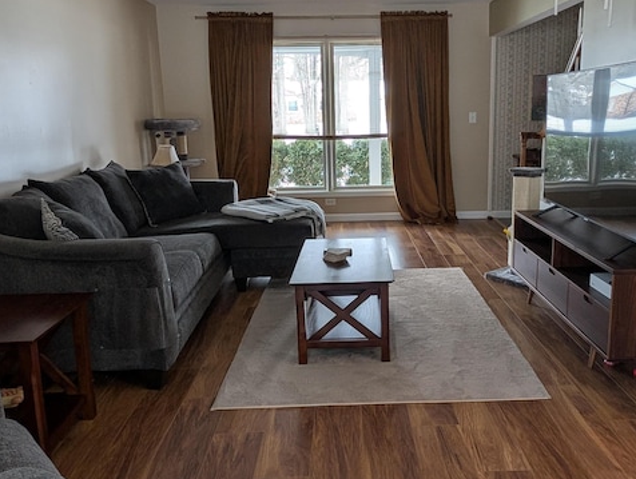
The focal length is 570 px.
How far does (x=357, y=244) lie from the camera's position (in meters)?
3.53

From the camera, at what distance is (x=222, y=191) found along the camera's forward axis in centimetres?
472

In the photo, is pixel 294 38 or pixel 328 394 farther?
pixel 294 38

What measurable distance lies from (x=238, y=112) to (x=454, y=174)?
2.46 m

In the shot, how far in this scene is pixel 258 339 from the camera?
3.25m

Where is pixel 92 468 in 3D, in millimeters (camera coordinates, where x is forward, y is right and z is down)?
(2176, -809, 829)

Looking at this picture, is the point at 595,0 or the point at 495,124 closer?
the point at 595,0

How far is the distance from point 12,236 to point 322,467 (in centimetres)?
174

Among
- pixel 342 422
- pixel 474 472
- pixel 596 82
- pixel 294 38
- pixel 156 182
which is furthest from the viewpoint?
pixel 294 38

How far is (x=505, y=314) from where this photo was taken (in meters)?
3.47

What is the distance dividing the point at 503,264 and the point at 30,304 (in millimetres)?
3416

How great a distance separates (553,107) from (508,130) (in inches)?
107

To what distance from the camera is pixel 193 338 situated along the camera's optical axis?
132 inches

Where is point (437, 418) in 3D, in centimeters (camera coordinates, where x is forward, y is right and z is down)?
(238, 50, 74)

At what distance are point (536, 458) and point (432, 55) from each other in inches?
185

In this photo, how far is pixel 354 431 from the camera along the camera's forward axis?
2.31 metres

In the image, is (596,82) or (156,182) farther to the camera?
(156,182)

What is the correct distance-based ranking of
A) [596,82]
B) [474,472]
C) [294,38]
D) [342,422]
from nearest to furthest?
[474,472] < [342,422] < [596,82] < [294,38]

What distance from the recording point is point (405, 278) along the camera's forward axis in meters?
4.25

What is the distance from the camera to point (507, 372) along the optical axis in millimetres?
2715

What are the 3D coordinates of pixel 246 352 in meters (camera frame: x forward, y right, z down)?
(3.09, -0.37, 0.60)

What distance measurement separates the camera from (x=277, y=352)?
307 centimetres

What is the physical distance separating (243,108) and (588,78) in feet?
12.7
